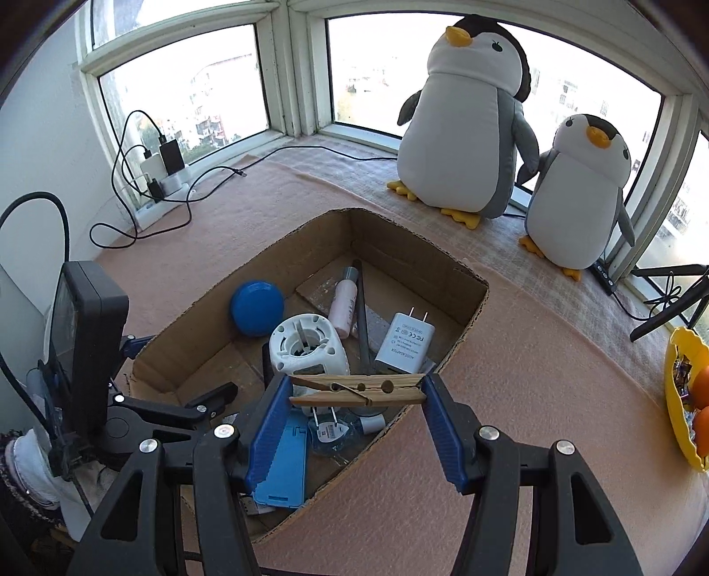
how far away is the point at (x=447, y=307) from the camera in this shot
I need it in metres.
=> 0.248
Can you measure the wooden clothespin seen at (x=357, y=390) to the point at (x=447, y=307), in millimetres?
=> 165
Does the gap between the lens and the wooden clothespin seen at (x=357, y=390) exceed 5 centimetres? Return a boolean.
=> true
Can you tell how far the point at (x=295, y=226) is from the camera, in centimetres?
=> 35.0
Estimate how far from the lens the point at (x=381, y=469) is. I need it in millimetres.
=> 180
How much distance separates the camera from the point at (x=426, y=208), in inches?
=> 14.6
